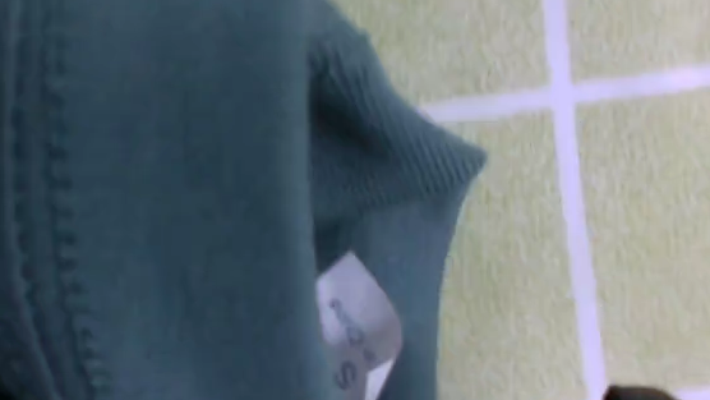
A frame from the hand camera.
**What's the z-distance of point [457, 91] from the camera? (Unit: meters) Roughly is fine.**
~0.15 m.

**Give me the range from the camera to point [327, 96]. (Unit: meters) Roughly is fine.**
~0.13 m.

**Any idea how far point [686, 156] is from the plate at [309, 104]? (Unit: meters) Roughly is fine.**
Plate not visible.

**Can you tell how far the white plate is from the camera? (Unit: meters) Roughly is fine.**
Not in view.

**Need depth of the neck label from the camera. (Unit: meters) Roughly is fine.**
~0.14 m.

